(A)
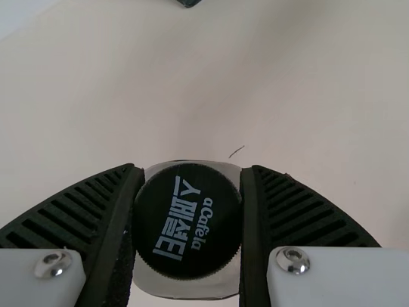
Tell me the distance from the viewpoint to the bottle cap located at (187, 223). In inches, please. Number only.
3.9
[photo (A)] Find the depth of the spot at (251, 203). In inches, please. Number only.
3.9
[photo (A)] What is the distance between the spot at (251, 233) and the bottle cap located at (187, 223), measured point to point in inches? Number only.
0.9
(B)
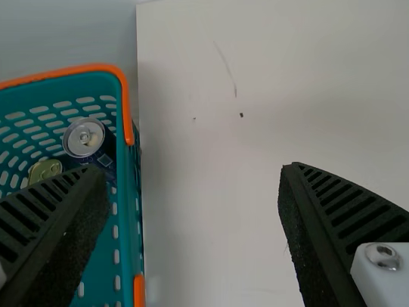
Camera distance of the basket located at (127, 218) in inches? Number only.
10.5
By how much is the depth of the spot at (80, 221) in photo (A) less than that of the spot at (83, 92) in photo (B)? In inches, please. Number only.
11.8
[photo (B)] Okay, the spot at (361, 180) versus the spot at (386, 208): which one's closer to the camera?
spot at (386, 208)
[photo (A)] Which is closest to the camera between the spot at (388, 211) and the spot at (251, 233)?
spot at (251, 233)
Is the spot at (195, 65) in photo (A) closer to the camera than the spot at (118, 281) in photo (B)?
Yep
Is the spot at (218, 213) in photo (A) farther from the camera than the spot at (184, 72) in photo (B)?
Nope
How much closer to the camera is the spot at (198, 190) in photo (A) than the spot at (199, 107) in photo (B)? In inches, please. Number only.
10.6
